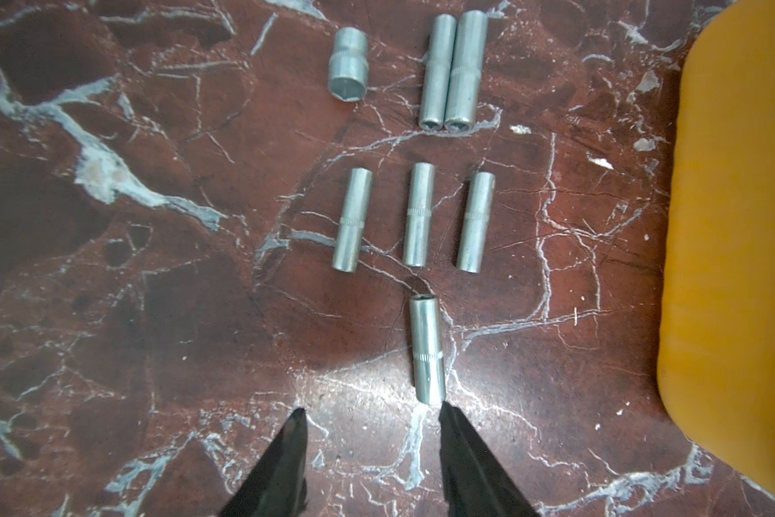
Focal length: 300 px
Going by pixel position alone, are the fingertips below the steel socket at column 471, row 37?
yes

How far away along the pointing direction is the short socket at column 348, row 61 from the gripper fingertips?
roughly 8.6 cm

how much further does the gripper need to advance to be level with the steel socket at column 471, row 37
roughly 10.2 cm

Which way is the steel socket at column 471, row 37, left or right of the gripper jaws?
right

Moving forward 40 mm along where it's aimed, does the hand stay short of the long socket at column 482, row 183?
yes

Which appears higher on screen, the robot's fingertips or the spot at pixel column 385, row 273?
the spot at pixel column 385, row 273

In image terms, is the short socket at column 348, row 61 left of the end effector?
yes

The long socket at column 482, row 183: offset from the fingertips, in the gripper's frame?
right by 5.2 cm / up by 5.1 cm / forward by 8.0 cm

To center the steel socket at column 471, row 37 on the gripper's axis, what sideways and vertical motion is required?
right by 4.5 cm / up by 11.0 cm

